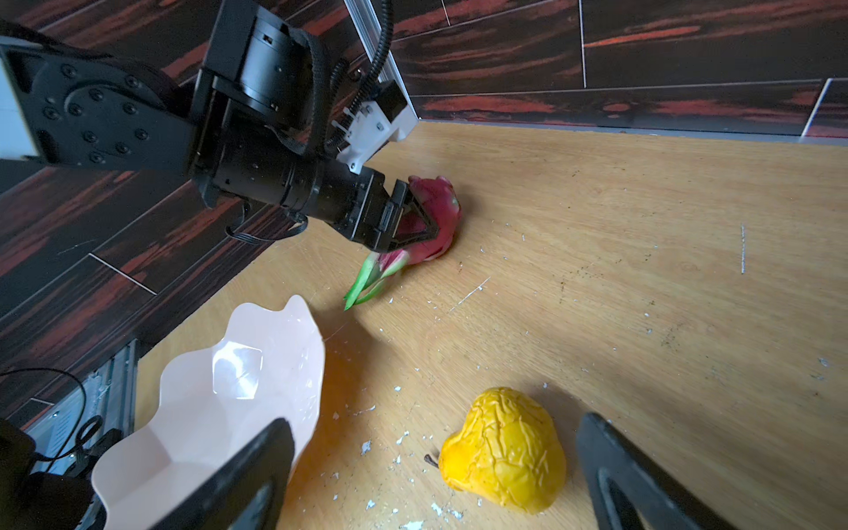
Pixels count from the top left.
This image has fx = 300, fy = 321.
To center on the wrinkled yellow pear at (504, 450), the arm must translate right.
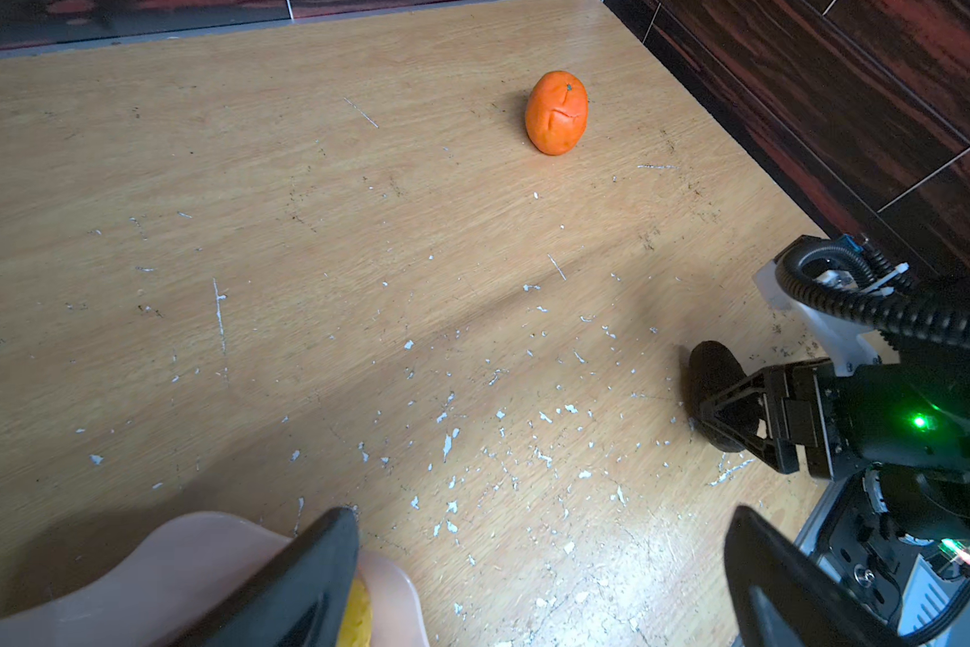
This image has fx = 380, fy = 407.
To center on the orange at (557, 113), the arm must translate right.
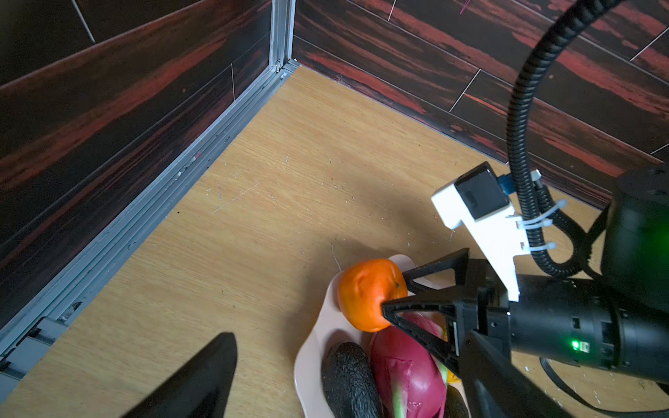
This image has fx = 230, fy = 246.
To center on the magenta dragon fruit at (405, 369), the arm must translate right.
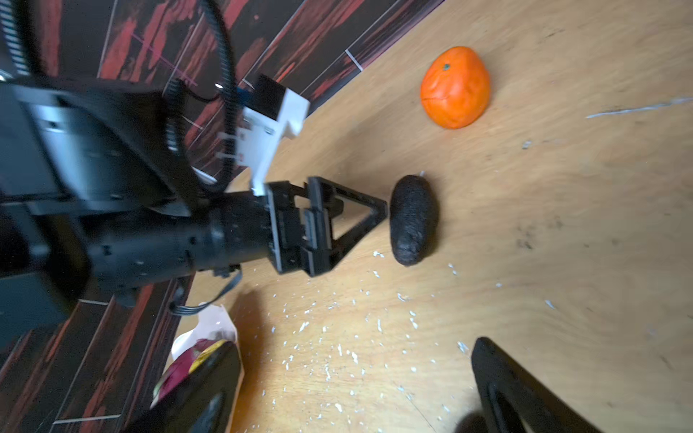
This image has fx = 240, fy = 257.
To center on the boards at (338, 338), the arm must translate left.
